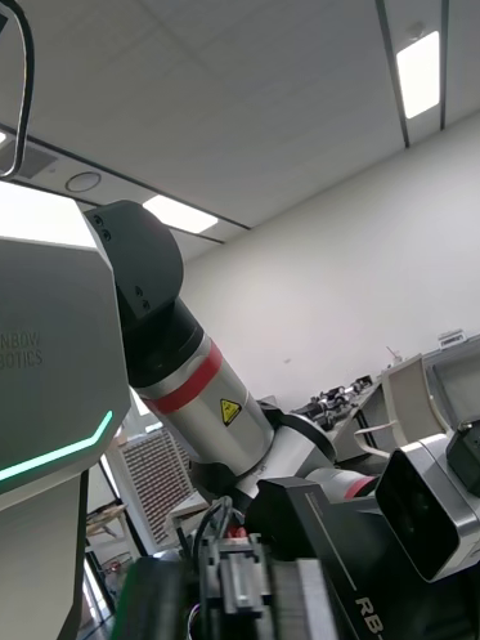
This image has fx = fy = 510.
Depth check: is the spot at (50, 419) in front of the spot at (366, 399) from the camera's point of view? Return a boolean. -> true
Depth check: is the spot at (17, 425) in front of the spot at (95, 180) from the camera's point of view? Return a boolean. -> true
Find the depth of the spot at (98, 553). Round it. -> It's roughly 11 ft from the lens.
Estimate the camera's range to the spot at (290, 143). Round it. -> Roughly 12 ft.
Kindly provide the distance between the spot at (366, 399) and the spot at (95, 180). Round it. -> Around 8 ft, point to point.
